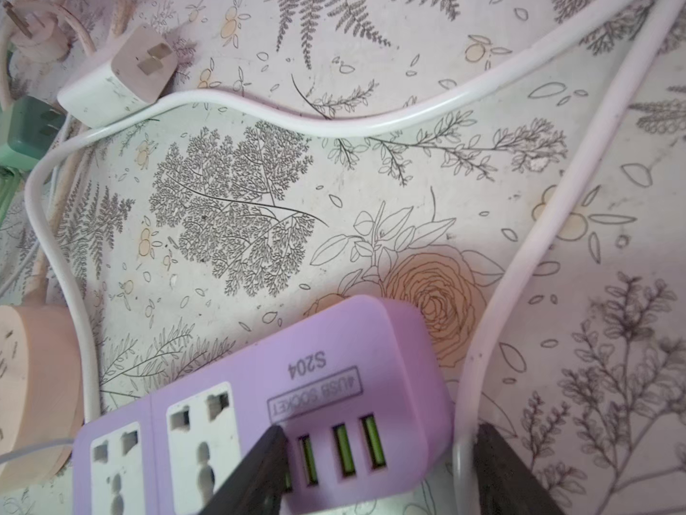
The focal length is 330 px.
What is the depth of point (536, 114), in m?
0.111
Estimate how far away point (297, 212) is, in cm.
14.9
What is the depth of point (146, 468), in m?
0.114
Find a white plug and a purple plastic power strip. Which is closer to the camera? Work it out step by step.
White plug: pixel (119, 81), depth ≈ 18.3 cm
Purple plastic power strip: pixel (350, 366), depth ≈ 9.1 cm
Depths: 9.1 < 18.3
Answer: purple plastic power strip
